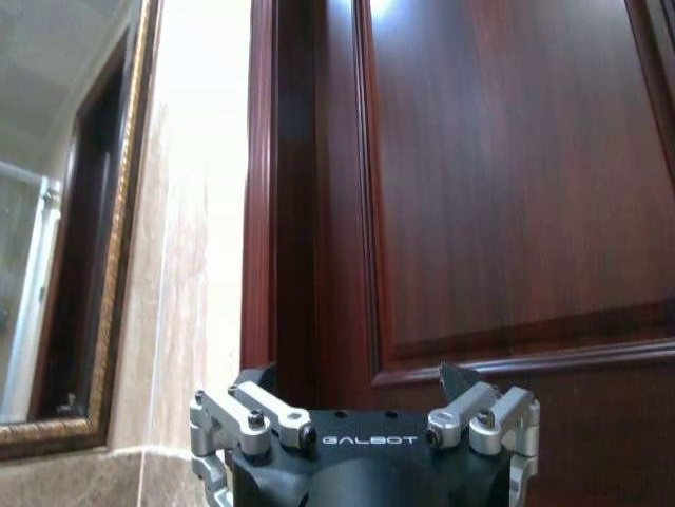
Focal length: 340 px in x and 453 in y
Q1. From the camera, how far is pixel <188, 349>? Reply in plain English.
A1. From the lens, pixel <188, 349> is about 74.0 cm away.

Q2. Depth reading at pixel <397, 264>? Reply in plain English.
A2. The estimated depth of pixel <397, 264> from the camera is 54.8 cm.

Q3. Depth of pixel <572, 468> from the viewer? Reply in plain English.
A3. The camera is separated from pixel <572, 468> by 36.2 cm.

